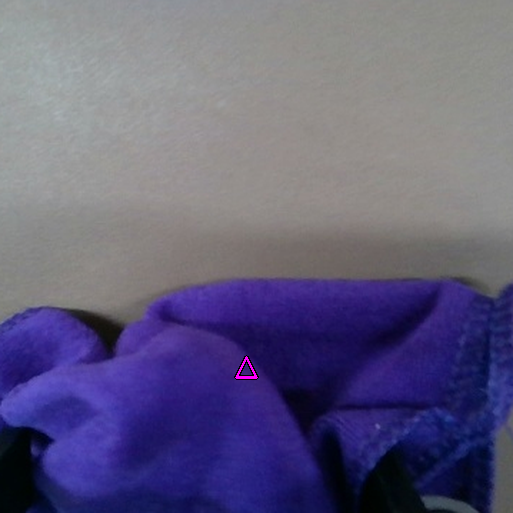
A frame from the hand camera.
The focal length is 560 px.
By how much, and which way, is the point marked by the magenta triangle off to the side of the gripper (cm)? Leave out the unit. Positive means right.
1.3
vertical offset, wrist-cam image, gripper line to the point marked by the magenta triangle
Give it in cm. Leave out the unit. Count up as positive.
3.1
